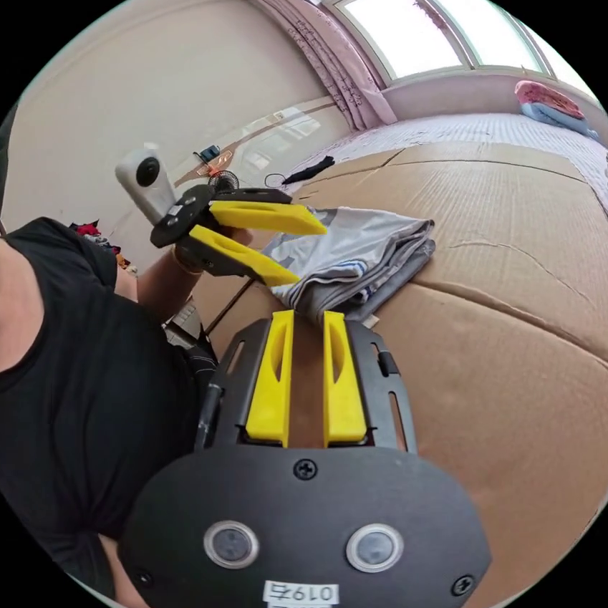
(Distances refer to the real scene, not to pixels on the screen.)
The distance of the spot at column 374, row 262 from the spot at column 394, row 204 is about 364 millimeters.
The spot at column 457, row 181 has a depth from the camera of 482 millimeters.
Measured point to point, the spot at column 271, row 174 and the spot at column 293, row 152 are 568 millimeters apart.
Seen from the camera, the spot at column 271, row 174 lies at a depth of 2171 millimeters.
The spot at column 374, row 262 is at a depth of 345 millimeters.
From the look of it, the spot at column 293, row 152 is 2327 millimeters from the camera.
The difference in camera distance, the spot at column 394, row 204 minus the spot at column 467, row 393, is 375 millimeters.
The estimated depth of the spot at column 223, row 180 from the camera is 1606 millimeters.
